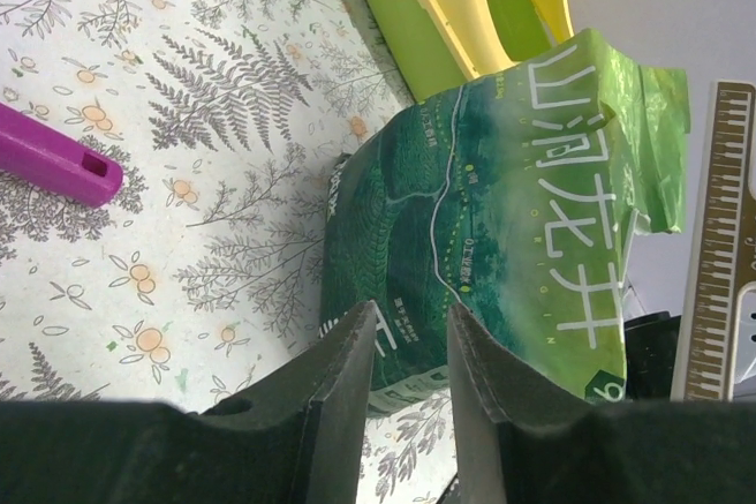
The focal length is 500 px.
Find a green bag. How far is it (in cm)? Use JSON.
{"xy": [496, 196], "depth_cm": 27.1}
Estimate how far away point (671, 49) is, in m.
0.648
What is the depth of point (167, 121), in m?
0.308
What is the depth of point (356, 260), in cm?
29.2
